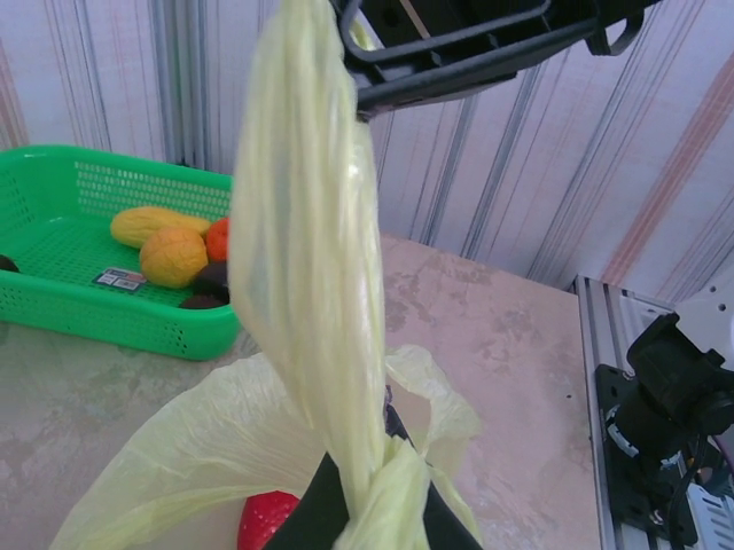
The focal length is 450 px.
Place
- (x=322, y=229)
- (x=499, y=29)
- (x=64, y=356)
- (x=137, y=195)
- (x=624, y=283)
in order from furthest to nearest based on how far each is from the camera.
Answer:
(x=624, y=283)
(x=137, y=195)
(x=64, y=356)
(x=499, y=29)
(x=322, y=229)

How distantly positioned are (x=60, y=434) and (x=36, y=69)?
0.452 metres

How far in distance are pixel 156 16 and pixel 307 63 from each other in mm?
781

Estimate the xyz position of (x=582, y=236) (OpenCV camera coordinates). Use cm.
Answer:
(34.4, -5.6, 69.7)

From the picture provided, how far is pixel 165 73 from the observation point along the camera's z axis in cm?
74.4

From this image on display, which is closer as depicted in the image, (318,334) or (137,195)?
(318,334)

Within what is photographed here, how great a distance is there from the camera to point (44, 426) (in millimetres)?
377

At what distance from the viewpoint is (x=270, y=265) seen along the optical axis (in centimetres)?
8.3

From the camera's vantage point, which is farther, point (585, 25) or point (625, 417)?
point (625, 417)

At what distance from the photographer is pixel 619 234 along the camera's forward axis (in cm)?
67.7

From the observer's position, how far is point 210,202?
590 mm

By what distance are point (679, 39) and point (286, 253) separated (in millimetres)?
665

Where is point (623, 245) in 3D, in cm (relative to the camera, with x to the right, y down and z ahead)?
(40.2, -4.1, 68.4)

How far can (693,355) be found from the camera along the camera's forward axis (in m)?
0.376

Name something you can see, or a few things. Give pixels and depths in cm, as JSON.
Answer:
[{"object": "basket", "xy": [70, 304], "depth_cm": 40.1}]

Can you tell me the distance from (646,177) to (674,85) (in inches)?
4.78

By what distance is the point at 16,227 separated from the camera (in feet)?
1.810

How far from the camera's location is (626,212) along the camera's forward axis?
2.160 feet
